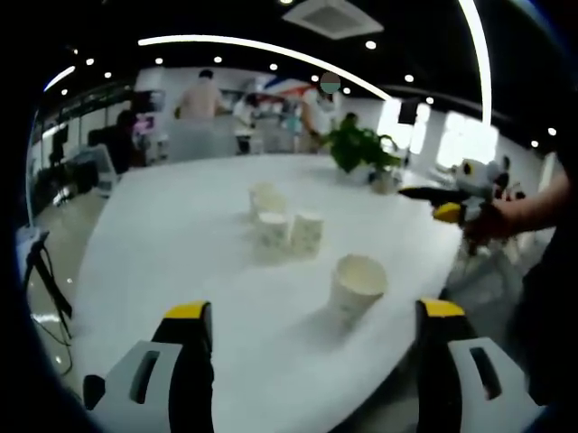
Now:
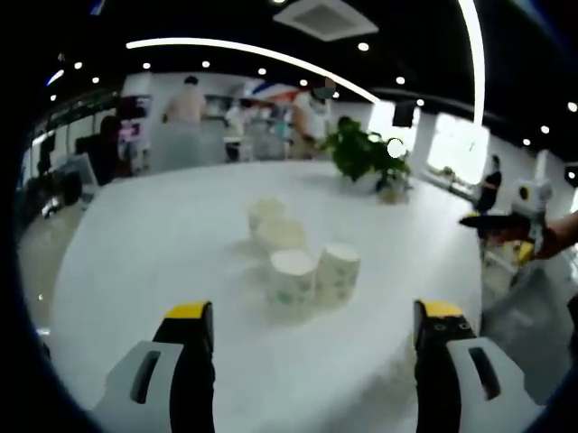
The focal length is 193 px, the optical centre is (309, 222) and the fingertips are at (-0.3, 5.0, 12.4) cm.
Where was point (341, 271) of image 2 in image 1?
[307, 228]
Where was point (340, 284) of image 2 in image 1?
[306, 239]
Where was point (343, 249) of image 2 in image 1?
[312, 214]
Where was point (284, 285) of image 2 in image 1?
[266, 232]
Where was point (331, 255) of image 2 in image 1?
[301, 217]
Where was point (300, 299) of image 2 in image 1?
[276, 244]
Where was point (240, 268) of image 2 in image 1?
[240, 240]
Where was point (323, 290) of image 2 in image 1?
[295, 243]
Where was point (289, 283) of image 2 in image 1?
[269, 231]
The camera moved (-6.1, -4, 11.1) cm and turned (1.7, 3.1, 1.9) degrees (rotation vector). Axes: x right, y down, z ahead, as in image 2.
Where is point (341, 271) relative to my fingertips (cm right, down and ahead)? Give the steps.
Match in image 1: (307, 228)
Lens distortion: small
Without the rotation = (307, 228) rotated by (-1.7, -3.1, -1.9) degrees = (297, 234)
Disparity in x = 297 − 341 = -44 px
Pixels from centre = 297 − 309 = -12 px
Depth = (focal length × move right − pixels from centre × move ahead) ÷ disparity = (193 × (-6.1) − (-12) × 11.1) ÷ (-44) = (-1177.3 − (-133.2)) ÷ (-44) = -1044.1 ÷ (-44) = 23.7 cm
Right of the camera ≈ 4.2 cm
Down from the camera ≈ 6.2 cm
Offset = (right, down, depth) − fingertips = (4.2, 6.2, 23.7) − (-0.3, 5.0, 12.4) = (4.5, 1.2, 11.3) cm
Between the fingers? no
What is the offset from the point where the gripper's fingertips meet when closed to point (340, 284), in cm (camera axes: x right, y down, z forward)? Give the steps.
Match in image 1: (306, 239)
Lens distortion: small
Without the rotation = (306, 239) rotated by (-1.7, -3.1, -1.9) degrees = (296, 245)
Disparity in x = 296 − 340 = -44 px
Pixels from centre = 296 − 309 = -13 px
Depth = (focal length × move right − pixels from centre × move ahead) ÷ disparity = (193 × (-6.1) − (-13) × 11.1) ÷ (-44) = (-1177.3 − (-144.3)) ÷ (-44) = -1033 ÷ (-44) = 23.5 cm
Right of the camera ≈ 3.9 cm
Down from the camera ≈ 8.0 cm
Offset = (right, down, depth) − fingertips = (3.9, 8.0, 23.5) − (-0.3, 5.0, 12.4) = (4.2, 3.0, 11.1) cm
Between the fingers? no
